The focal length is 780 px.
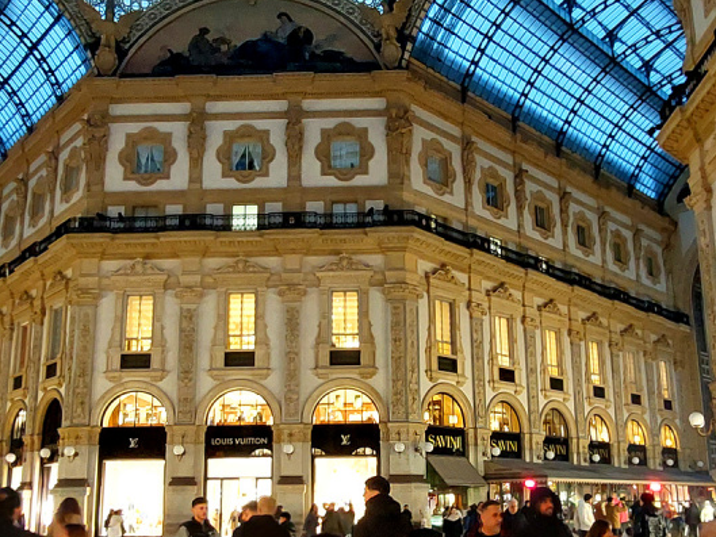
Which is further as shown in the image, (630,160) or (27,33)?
(630,160)

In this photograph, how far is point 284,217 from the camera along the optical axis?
29.9 meters

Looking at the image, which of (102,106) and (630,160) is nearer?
(102,106)

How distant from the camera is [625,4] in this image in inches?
1473

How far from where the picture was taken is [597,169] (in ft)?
139

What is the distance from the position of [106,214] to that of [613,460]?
25.1 meters

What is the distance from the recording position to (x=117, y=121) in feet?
105

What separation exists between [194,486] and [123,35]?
1893 cm

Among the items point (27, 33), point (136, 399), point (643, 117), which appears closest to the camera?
point (136, 399)

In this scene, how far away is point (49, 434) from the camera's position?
2966 cm

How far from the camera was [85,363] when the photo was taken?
2856 centimetres

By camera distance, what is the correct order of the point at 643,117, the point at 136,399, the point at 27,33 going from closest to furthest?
1. the point at 136,399
2. the point at 27,33
3. the point at 643,117

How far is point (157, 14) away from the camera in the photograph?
3376 cm

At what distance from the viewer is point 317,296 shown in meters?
29.2

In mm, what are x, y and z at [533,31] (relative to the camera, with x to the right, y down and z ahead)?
(8050, -10623, 37125)

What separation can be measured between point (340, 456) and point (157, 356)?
7.69 meters

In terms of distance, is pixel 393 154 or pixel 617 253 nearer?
pixel 393 154

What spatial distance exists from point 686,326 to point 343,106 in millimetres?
24236

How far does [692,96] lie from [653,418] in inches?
949

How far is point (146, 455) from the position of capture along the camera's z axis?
90.1 feet

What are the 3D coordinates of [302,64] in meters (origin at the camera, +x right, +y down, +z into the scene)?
(-2.28, -8.19, 33.01)

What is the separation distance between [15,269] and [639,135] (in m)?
32.7

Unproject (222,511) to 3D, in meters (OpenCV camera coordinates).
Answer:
(-4.80, 8.70, 26.76)
